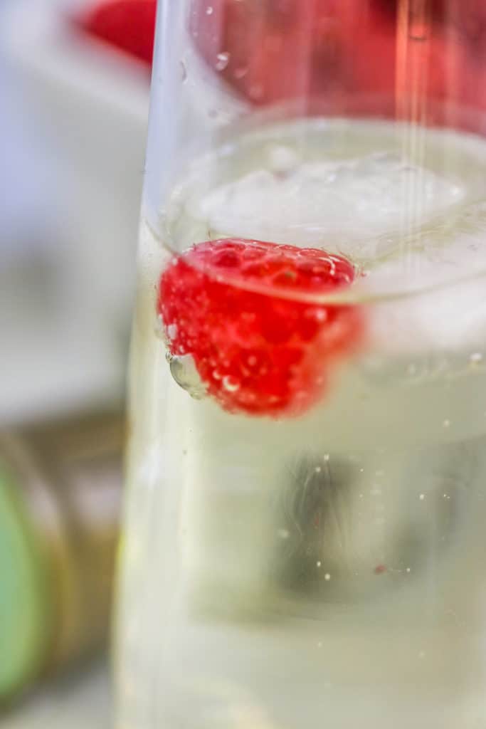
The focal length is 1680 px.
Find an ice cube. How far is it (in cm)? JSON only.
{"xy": [333, 205], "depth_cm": 18.2}
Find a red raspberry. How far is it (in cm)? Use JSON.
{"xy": [259, 322], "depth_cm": 16.6}
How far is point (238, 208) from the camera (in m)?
0.182
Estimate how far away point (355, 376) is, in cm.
16.8
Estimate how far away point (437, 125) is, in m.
0.189
